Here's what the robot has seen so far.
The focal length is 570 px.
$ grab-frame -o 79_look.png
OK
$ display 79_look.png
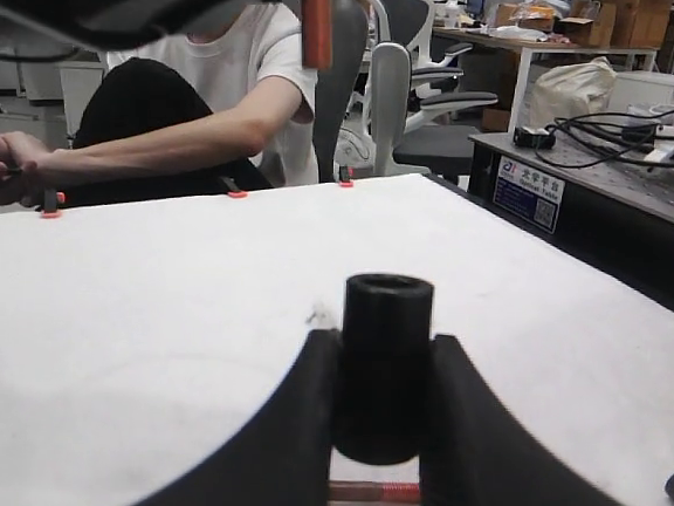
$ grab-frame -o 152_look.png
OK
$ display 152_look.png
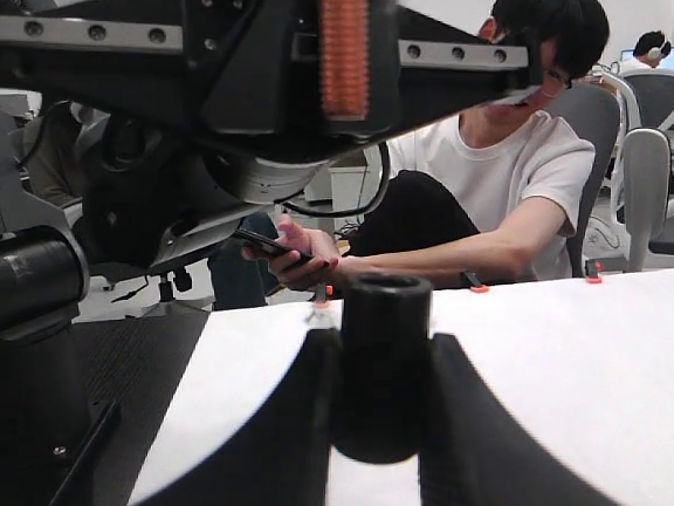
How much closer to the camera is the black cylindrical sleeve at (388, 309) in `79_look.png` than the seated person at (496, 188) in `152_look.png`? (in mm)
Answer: 851 mm
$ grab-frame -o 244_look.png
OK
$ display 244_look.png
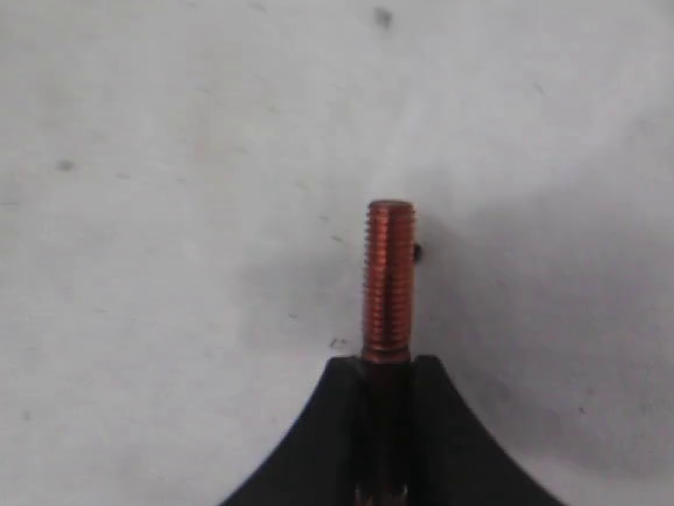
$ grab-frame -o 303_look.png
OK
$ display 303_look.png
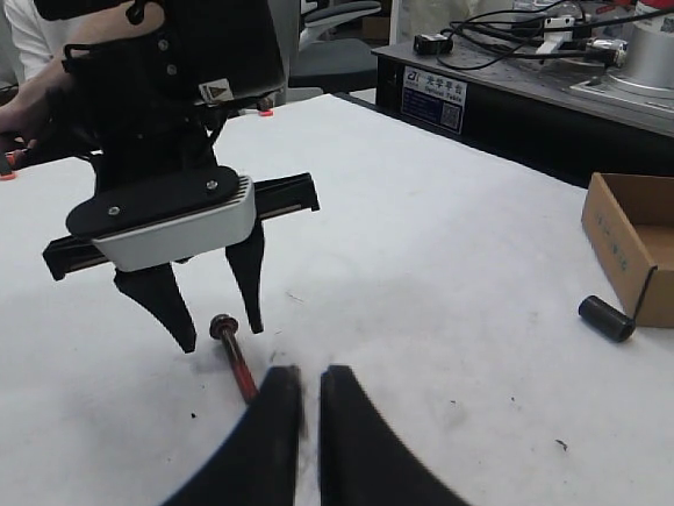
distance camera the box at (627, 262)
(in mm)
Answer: 413 mm
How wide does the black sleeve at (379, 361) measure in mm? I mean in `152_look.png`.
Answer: 15 mm
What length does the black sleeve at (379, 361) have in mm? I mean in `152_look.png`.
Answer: 33 mm
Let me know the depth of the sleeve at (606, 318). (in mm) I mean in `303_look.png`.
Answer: 390 mm
